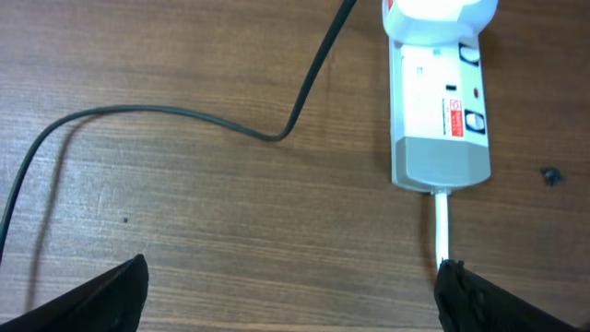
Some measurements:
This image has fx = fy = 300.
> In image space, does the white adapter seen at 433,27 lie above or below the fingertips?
above
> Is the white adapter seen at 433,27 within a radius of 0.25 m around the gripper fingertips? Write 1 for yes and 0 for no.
1
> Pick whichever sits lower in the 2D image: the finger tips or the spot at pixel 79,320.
the spot at pixel 79,320
